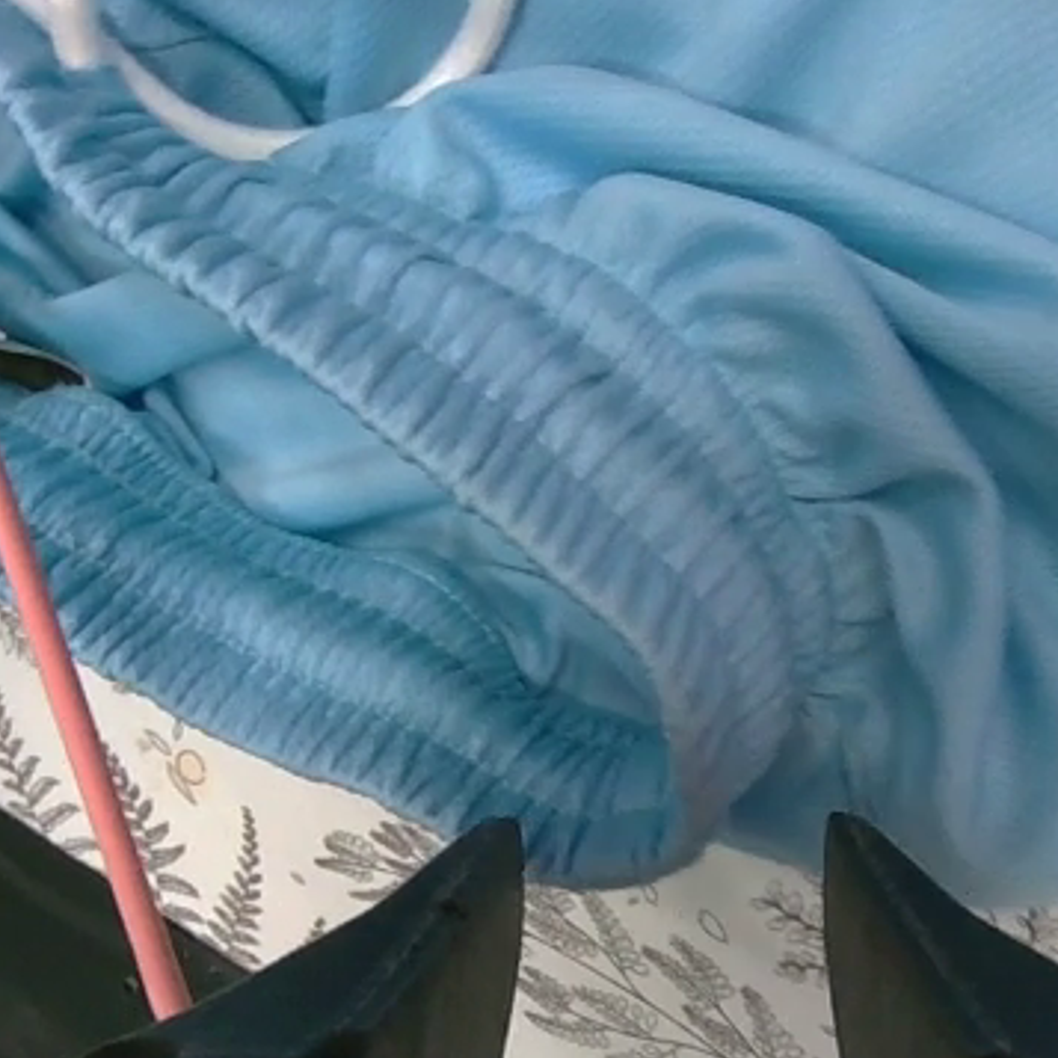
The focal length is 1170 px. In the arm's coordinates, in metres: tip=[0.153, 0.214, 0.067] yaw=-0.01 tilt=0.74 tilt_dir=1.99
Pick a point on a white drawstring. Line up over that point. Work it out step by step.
White drawstring: pixel (72, 31)
Going straight down, the gripper lands at: (672, 844)
Error right in the picture ≈ -0.076 m
Error up in the picture ≈ 0.100 m
Picture right, in the arm's axes = (cos(yaw), sin(yaw)) = (cos(-0.01), sin(-0.01)) = (1.000, -0.010)
Picture up, in the arm's axes = (-sin(yaw), cos(yaw)) = (0.010, 1.000)
Move = error right × picture right + error up × picture up = -0.076 × (1.000, -0.010) + 0.100 × (0.010, 1.000) = (-0.075, 0.101) m
Target = tip + move = (0.153, 0.214) + (-0.075, 0.101) = (0.078, 0.315) m
Length of the move = √((-0.075)² + 0.101²) = 0.126 m
Lined up to begin with (within 0.02 m)? 0.126 ≥ 0.02, so no
